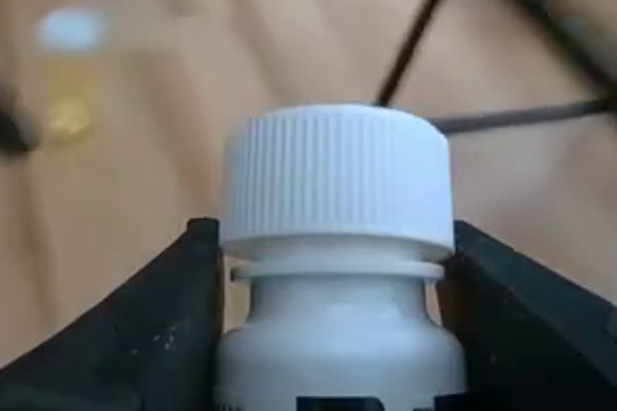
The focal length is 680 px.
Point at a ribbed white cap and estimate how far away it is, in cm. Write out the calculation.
Location: (336, 166)
Edges: (228, 180), (450, 183)
Size in the image = sqrt((450 - 228)^2 + (183 - 180)^2) = 222 px
Physical size: about 3.0 cm
Depth = focal length * physical size / size in the image = 680 * 3.0 / 222 = 9.2 cm
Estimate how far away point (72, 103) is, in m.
0.330
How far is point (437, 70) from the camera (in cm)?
45.8
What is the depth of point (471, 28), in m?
0.508
